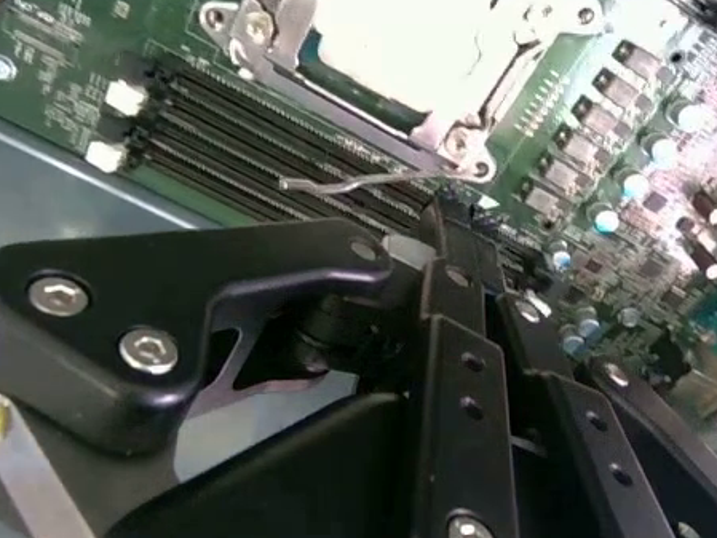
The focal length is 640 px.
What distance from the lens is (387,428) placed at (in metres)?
0.08

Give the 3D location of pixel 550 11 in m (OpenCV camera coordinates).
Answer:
(0.055, -0.074, 0.178)

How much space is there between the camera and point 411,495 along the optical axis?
6.6 cm

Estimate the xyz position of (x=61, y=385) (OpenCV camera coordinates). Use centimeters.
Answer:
(-3.2, 1.2, 7.0)

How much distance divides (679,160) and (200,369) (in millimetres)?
184

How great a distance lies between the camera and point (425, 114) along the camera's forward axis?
7.69 inches

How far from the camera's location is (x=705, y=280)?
0.736 ft

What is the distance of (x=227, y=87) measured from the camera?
7.88 inches

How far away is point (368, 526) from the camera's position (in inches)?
2.65

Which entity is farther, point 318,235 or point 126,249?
point 318,235

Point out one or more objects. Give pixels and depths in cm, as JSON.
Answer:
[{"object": "board", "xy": [42, 40], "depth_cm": 19.8}, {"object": "cover", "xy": [535, 40], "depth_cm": 18.4}, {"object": "small capacitors", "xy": [607, 224], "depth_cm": 20.6}]

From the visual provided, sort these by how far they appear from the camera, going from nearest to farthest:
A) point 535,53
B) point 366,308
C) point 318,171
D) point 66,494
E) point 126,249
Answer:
1. point 66,494
2. point 126,249
3. point 366,308
4. point 535,53
5. point 318,171

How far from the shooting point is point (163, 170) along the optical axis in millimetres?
214

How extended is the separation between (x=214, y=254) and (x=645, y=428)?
7.4cm

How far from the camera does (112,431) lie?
7.0 cm

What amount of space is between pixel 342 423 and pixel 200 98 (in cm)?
14.9

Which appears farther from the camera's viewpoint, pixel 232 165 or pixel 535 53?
pixel 232 165

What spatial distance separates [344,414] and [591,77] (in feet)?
0.50
